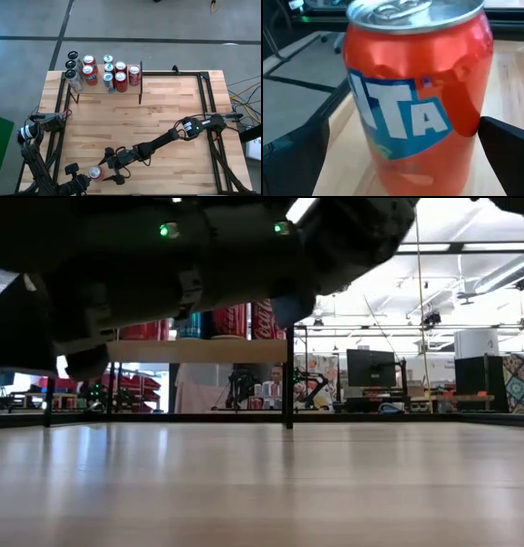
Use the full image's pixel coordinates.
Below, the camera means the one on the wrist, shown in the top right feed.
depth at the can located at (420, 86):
8.0 cm.
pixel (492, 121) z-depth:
9.9 cm.
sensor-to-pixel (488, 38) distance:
8.6 cm.
